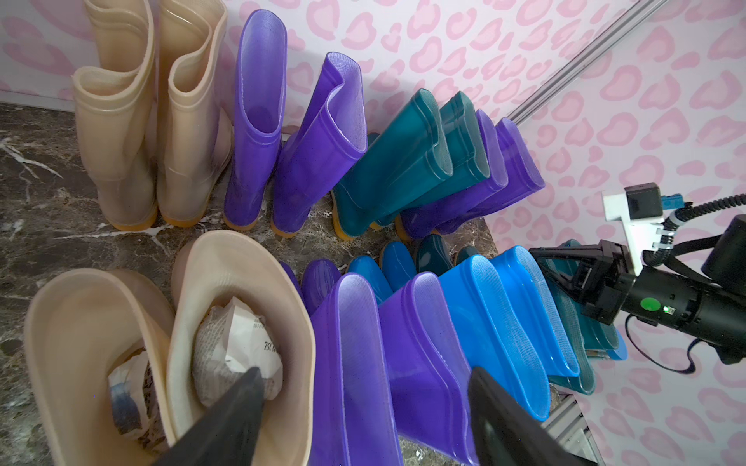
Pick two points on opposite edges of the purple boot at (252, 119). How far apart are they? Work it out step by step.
Actual span: about 4.2 cm
Edge pixels: (234, 118), (281, 122)
Span in pixels = sqrt((281 - 234)^2 + (122 - 118)^2) = 47 px
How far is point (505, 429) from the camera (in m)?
0.07
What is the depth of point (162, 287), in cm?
37.8
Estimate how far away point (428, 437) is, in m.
0.24
